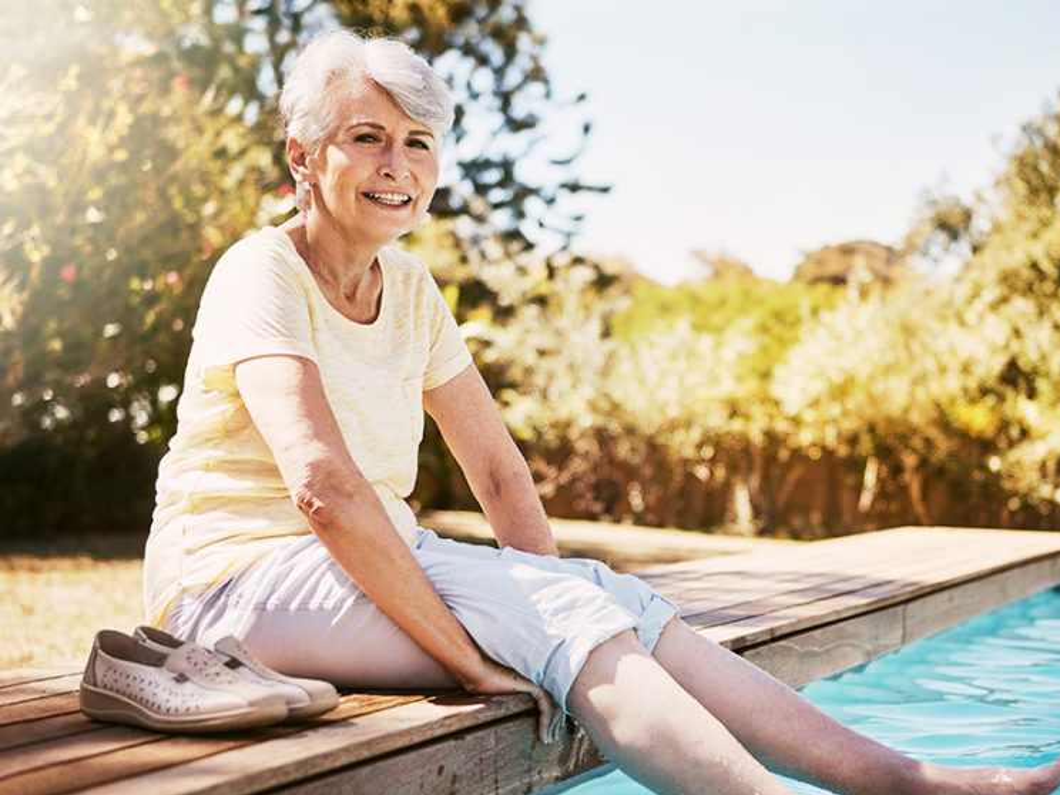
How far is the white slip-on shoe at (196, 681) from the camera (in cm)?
204.7
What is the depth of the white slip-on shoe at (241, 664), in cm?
210.5
